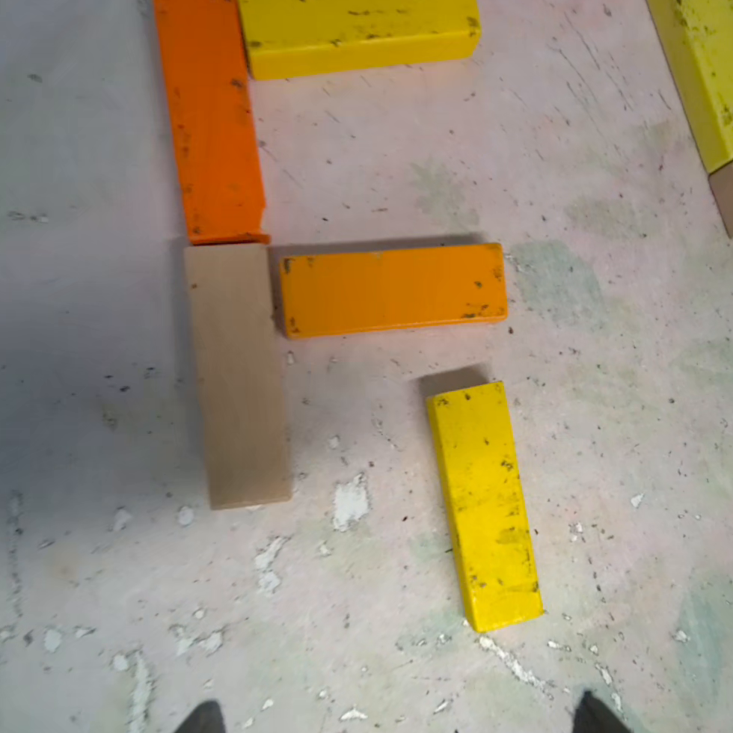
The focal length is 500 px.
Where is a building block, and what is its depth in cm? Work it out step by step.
Position in the image: (392, 291)
Edge pixels: (280, 298), (505, 281)
Size in the image = √((505 - 280)² + (298 - 281)²) = 226 px
True size ≈ 8.7 cm
Distance from the camera = focal length · true size / size in the image = 500 · 8.7 / 226 = 19.2 cm
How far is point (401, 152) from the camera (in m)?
0.20
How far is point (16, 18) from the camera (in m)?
0.18
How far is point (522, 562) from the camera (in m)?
0.20
